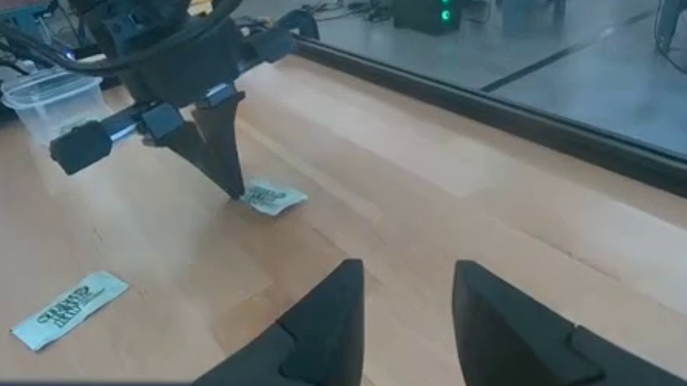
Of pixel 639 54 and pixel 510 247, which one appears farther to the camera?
pixel 639 54

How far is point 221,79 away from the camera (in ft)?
1.11

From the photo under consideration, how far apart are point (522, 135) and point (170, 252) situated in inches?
11.58

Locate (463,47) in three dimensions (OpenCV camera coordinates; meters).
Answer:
(0.783, -0.944, 3.241)

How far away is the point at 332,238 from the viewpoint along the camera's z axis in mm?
341

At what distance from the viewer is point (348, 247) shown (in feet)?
1.08

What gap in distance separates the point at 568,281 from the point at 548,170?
0.399 ft

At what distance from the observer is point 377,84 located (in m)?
0.56

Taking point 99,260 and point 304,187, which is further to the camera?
point 304,187

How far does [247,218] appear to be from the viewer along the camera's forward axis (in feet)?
1.23

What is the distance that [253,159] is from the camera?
45.1 centimetres

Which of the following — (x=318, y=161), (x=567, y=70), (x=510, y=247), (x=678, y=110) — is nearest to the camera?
(x=510, y=247)

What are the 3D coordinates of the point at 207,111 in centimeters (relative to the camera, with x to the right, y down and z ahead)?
(-10.0, -6.0, 37.8)

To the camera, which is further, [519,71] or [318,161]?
[519,71]

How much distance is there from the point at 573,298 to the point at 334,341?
23.8 cm

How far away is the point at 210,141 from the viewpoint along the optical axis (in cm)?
38.7

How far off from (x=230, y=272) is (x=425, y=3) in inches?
135.05

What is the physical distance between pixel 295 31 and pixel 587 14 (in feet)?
10.90

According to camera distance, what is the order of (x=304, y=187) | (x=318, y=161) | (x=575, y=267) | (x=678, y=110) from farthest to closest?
(x=678, y=110) → (x=318, y=161) → (x=304, y=187) → (x=575, y=267)

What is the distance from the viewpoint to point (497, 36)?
3.32 meters

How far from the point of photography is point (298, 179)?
16.23 inches

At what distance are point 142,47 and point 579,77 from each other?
9.114 ft

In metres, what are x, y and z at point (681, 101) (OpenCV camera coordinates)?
(1.614, -0.438, 2.325)
